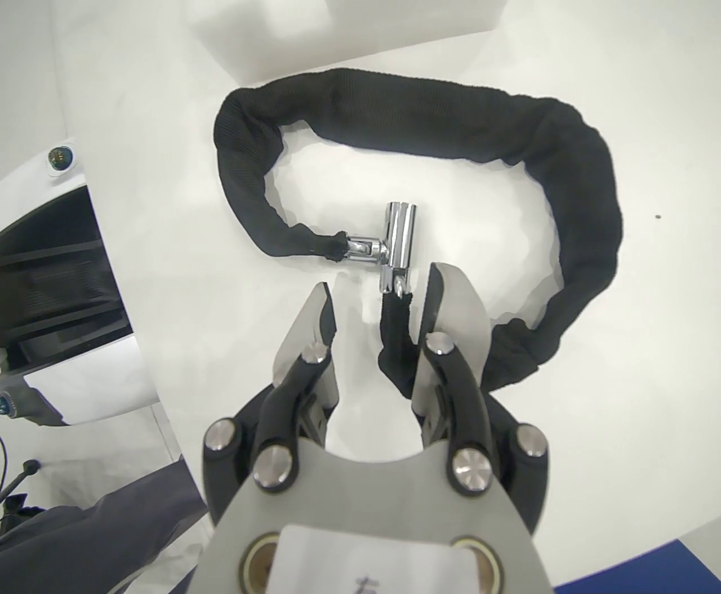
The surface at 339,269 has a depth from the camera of 16 cm.
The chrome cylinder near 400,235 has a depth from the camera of 14 cm.
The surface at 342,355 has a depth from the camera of 16 cm.
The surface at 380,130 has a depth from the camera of 14 cm.
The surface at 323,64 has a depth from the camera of 15 cm.
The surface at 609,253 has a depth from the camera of 13 cm.
